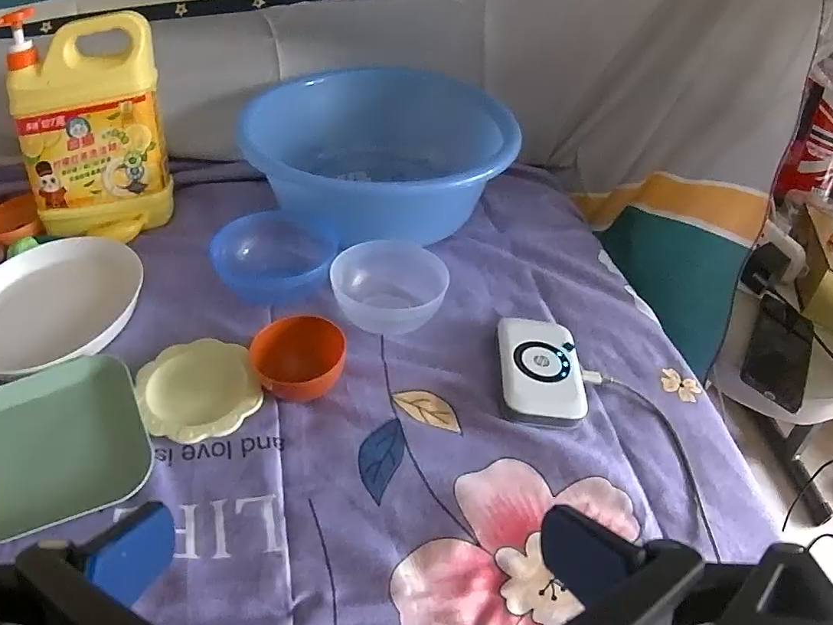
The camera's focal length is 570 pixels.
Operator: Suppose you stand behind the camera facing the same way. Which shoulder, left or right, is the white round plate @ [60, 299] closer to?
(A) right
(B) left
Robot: B
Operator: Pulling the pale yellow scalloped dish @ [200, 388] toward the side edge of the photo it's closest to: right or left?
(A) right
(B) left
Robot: B
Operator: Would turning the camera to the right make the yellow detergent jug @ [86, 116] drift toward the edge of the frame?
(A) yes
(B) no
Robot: A
